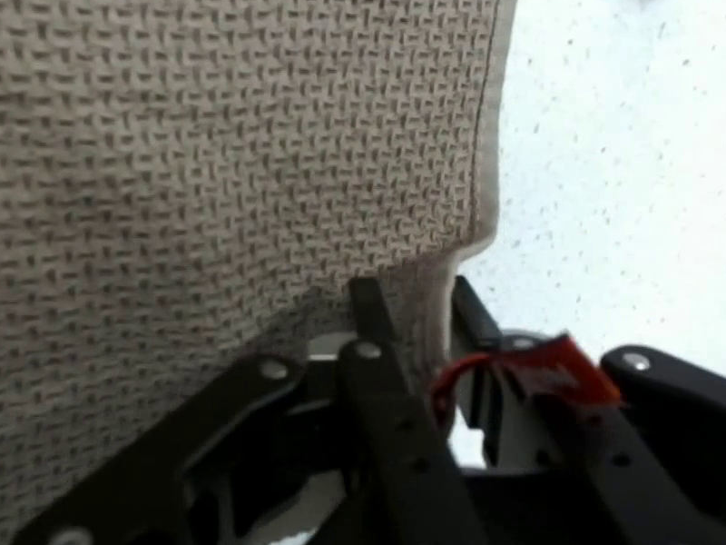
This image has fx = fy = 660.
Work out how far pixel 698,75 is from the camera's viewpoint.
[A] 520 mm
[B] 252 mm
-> [B] 252 mm
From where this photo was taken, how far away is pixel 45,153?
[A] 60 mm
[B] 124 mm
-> [B] 124 mm
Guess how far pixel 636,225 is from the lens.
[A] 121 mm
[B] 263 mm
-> [B] 263 mm
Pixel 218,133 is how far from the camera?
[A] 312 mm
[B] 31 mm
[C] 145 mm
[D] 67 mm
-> [C] 145 mm
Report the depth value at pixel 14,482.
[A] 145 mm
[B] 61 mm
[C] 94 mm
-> [A] 145 mm
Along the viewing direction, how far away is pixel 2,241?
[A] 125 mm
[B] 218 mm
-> [A] 125 mm
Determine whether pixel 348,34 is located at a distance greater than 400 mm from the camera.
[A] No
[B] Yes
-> [A] No
